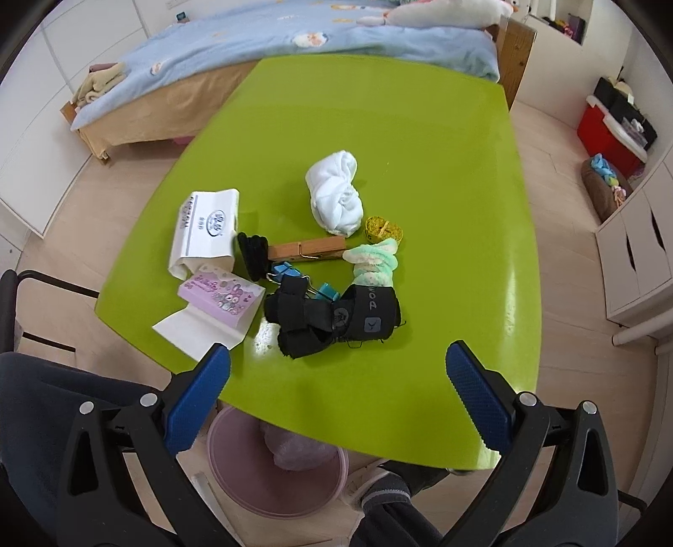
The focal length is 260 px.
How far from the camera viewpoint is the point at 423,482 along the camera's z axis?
35.1cm

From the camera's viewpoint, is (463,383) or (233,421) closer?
(463,383)

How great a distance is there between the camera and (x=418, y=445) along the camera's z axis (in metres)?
0.142

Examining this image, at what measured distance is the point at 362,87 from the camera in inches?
12.33

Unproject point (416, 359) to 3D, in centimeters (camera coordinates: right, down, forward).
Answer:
(5.6, 6.0, 16.8)

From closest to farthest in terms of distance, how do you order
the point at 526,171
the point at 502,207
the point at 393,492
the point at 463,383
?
the point at 463,383, the point at 502,207, the point at 393,492, the point at 526,171

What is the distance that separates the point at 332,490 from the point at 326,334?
292mm

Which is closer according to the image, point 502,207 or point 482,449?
point 482,449

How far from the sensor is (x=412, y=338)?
0.175 m

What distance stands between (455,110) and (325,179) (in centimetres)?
25.6

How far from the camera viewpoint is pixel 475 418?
0.075m

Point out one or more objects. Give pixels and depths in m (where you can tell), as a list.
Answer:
- black chair (6, 309)
- wooden clothespin (307, 251): 0.192 m
- pink-and-white carton (219, 301): 0.176 m
- pink bin (253, 476): 0.337 m
- green-white sock (374, 259): 0.169 m
- green table (421, 139): 0.257 m

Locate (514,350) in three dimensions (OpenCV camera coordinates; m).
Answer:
(0.143, 0.062, 0.165)

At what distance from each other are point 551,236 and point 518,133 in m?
0.570

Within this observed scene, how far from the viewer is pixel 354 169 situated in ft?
0.701

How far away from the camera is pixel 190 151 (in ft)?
0.935

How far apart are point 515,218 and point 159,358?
360 mm

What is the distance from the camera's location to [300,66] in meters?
0.367
